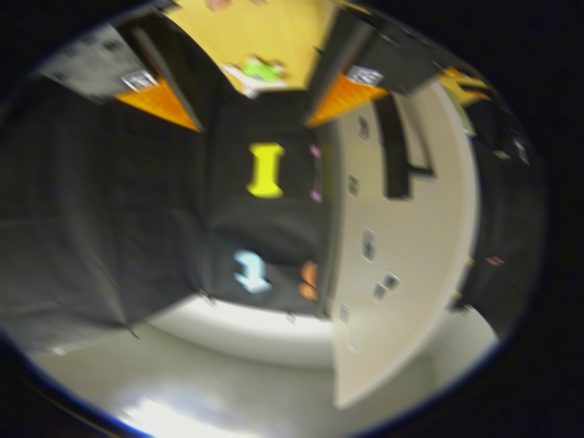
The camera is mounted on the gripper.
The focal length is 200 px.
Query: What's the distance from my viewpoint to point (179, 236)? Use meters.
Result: It's roughly 0.857 m from the lens.
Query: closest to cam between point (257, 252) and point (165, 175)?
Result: point (165, 175)
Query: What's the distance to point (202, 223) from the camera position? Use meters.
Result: Roughly 1.026 m.
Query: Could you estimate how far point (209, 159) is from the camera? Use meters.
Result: Approximately 1.000 m.
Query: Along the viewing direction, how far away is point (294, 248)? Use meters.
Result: 0.972 m.
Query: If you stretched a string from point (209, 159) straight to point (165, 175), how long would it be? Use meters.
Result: It's about 0.348 m.
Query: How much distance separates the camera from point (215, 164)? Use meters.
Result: The depth is 1.007 m.
